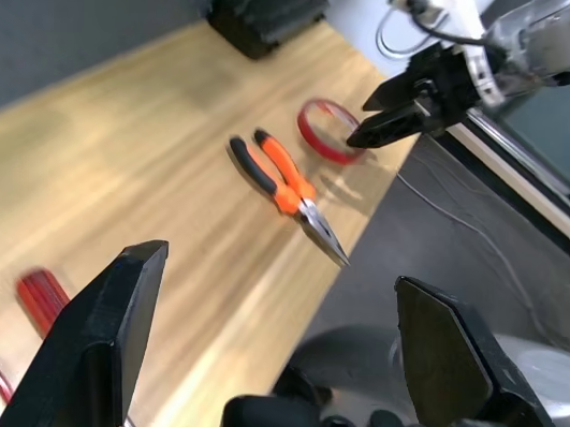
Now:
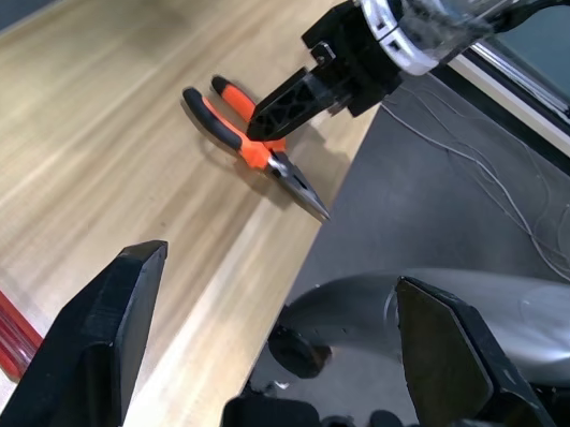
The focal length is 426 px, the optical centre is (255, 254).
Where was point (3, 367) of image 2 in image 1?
hidden
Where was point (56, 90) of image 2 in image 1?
[122, 126]
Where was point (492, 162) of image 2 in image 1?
[496, 236]
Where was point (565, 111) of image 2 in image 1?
[568, 195]
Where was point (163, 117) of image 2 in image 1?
[210, 159]
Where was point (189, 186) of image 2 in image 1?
[228, 220]
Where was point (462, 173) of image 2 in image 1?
[466, 242]
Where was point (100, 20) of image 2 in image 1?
[164, 73]
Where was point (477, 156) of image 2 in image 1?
[482, 228]
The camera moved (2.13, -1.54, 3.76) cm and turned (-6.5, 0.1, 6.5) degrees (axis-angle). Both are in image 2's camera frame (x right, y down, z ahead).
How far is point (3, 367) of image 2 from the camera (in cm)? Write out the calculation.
In image 1: hidden, so can't triangulate
Depth by eye ~ 23.6 cm
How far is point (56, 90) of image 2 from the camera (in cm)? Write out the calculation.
In image 1: (122, 126)
Lens distortion: small
With the camera's turn undone = (122, 126) rotated by (6.5, -0.1, -6.5) degrees = (99, 88)
Disparity in x = 99 - 56 = 43 px
Pixels from centre = 99 - 255 = -156 px
Depth = (focal length * move right - pixels from centre * move ahead) / disparity = (426 * 2.13 - (-156) * 3.76) / 43 = (907.38 - (-586.56)) / 43 = 1493.94 / 43 = 34.7 cm
